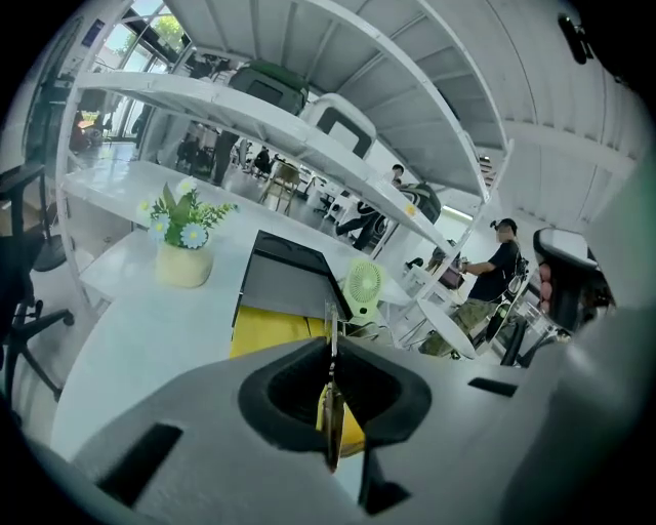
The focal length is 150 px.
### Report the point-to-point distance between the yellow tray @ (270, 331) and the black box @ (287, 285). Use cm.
9.3

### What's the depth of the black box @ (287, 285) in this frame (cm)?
29.5

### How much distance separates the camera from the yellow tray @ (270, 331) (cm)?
24.6

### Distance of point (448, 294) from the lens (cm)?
121.2

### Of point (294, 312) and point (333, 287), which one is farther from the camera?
point (333, 287)

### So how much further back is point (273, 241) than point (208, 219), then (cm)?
12.1

